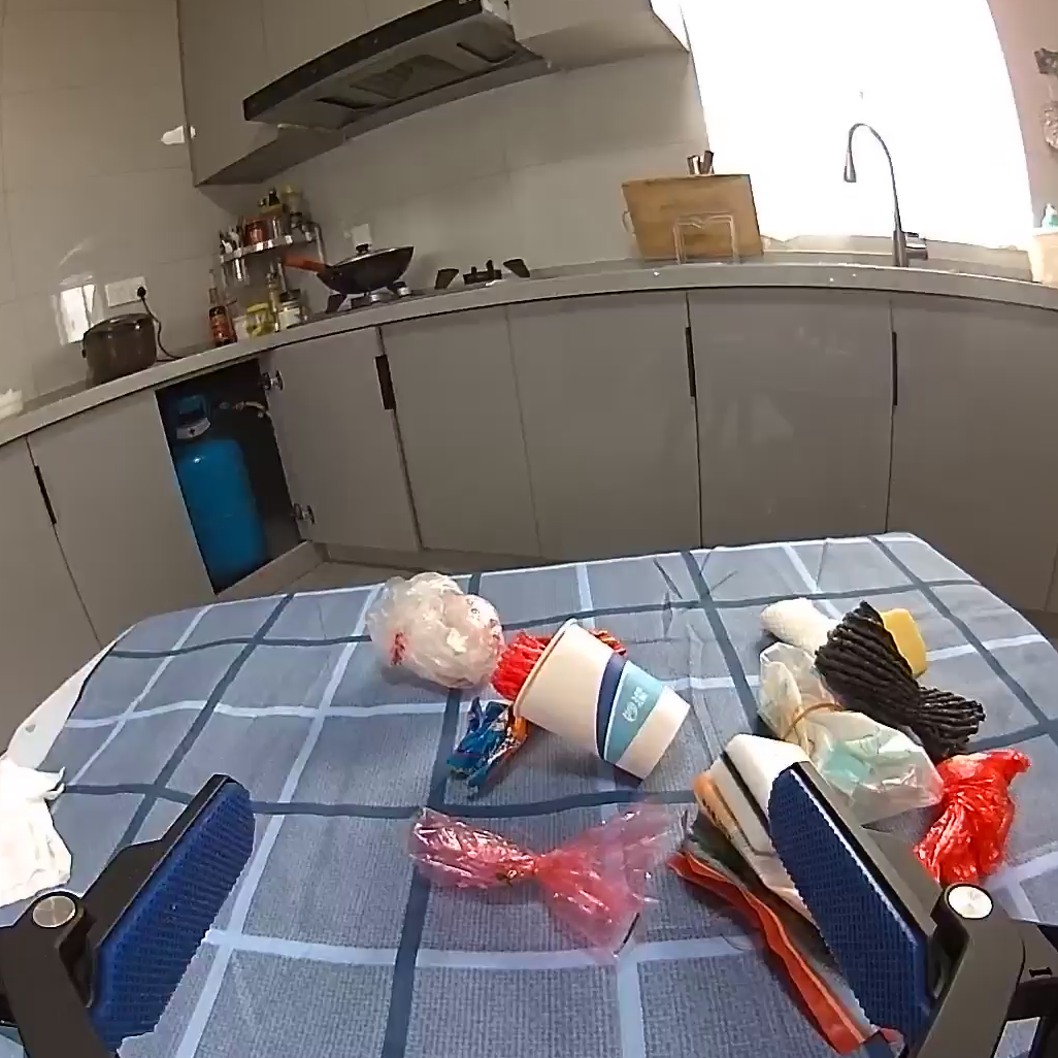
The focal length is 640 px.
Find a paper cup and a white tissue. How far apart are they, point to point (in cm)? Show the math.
Paper cup: at (584, 693), depth ≈ 35.0 cm
White tissue: at (23, 861), depth ≈ 32.2 cm
Gap across the image ≈ 40.4 cm
Depth gap = 35.0 - 32.2 = 2.8 cm
Total distance = sqrt(gap across the image^2 + depth gap^2) = sqrt(40.4^2 + 2.8^2) = 40.5 cm
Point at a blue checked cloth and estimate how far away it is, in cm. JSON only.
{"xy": [384, 1052], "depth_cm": 22.7}
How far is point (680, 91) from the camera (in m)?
1.360
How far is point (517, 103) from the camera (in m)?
1.587
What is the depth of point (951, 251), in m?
1.231
